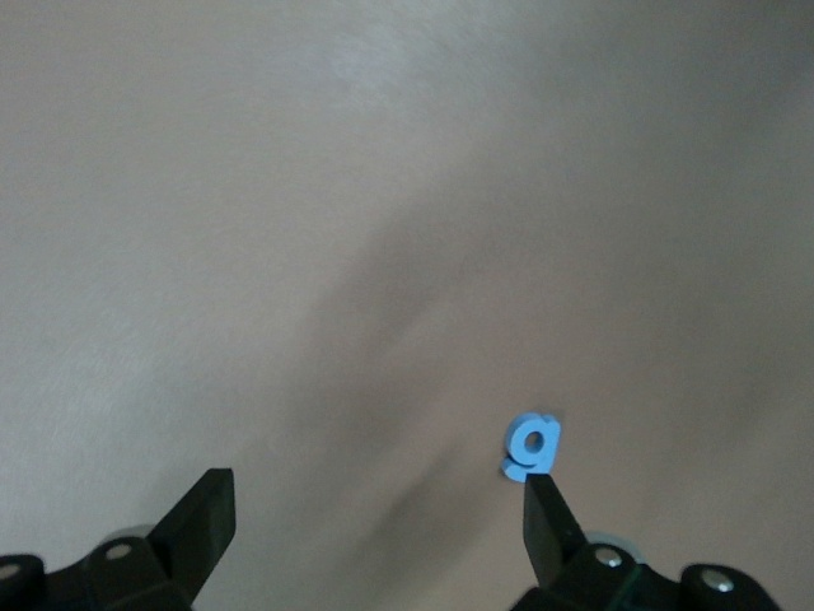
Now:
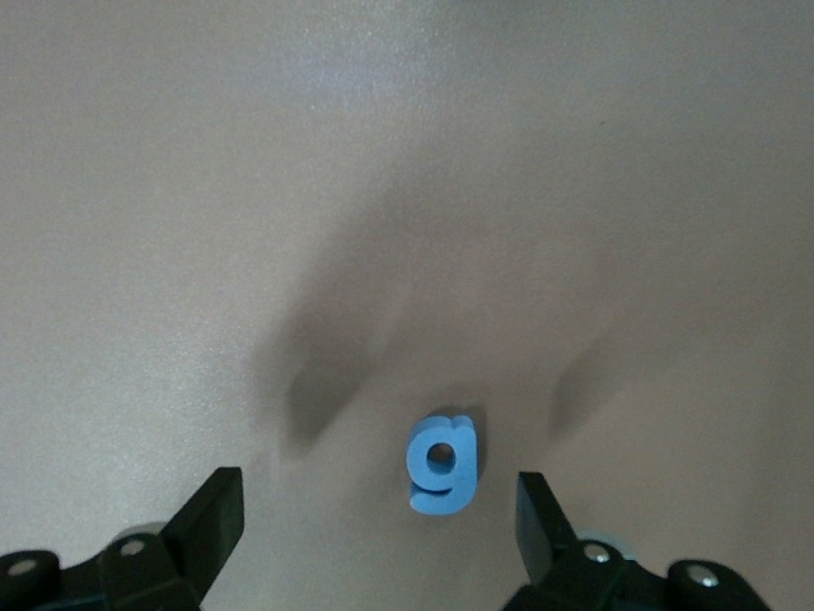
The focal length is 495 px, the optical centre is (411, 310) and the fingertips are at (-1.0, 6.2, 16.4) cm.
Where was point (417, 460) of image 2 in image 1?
[519, 441]
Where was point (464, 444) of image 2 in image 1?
[551, 435]
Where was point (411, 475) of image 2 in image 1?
[511, 452]
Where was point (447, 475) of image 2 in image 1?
[535, 454]
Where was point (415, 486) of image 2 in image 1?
[512, 461]
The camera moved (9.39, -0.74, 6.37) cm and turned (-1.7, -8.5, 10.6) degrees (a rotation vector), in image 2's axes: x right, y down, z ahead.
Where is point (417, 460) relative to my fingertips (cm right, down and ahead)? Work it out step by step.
Match in image 1: (519, 441)
Lens distortion: small
Corrected for the turn = (519, 441) rotated by (1.7, 8.5, -10.6) degrees = (620, 401)
Parallax in x = 620 - 417 = 203 px
Pixels from centre = 620 - 411 = 209 px
Depth = (focal length × move right - pixels from centre × move ahead) / parallax = (495 × 9.39 - 209 × 6.37) / 203 = (4648.05 - 1331.33) / 203 = 3316.72 / 203 = 16.3 cm
Right of the camera = (x - centre x) × depth / focal length = (417 - 411) × 16.3 / 495 = 0.2 cm
Down from the camera = (y - centre y) × depth / focal length = (460 - 310) × 16.3 / 495 = 4.9 cm
Offset = (right, down, depth) - fingertips = (0.2, 4.9, 16.3) - (-1.0, 6.2, 16.4) = (1.2, -1.3, -0.1) cm
Would closing now pinch that exact spot? maybe
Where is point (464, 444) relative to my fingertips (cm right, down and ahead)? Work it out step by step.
Match in image 1: (551, 435)
Lens distortion: small
Corrected for the turn = (551, 435) rotated by (1.7, 8.5, -10.6) degrees = (654, 390)
Parallax in x = 654 - 464 = 190 px
Pixels from centre = 654 - 411 = 243 px
Depth = (focal length × move right - pixels from centre × move ahead) / parallax = (495 × 9.39 - 243 × 6.37) / 190 = (4648.05 - 1547.91) / 190 = 3100.14 / 190 = 16.3 cm
Right of the camera = (x - centre x) × depth / focal length = (464 - 411) × 16.3 / 495 = 1.7 cm
Down from the camera = (y - centre y) × depth / focal length = (444 - 310) × 16.3 / 495 = 4.4 cm
Offset = (right, down, depth) - fingertips = (1.7, 4.4, 16.3) - (-1.0, 6.2, 16.4) = (2.7, -1.8, -0.1) cm
Would closing now pinch that exact spot? maybe
